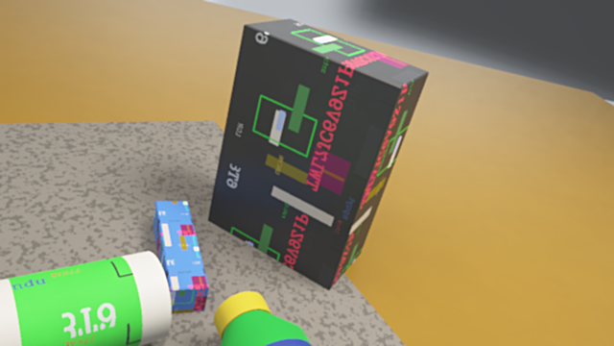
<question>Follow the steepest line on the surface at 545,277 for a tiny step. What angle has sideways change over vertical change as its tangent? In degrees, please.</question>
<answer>approximately 90°</answer>
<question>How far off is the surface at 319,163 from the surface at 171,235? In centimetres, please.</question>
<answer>approximately 10.9 centimeters</answer>
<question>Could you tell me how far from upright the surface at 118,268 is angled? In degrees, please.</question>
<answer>approximately 87°</answer>
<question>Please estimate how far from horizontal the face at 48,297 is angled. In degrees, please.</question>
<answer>approximately 17°</answer>
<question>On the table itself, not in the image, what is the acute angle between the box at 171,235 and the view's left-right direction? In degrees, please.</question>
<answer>approximately 70°</answer>
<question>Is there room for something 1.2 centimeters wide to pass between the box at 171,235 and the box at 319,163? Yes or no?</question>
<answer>yes</answer>
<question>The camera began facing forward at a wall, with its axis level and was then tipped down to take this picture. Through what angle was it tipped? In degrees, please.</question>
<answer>approximately 28°</answer>
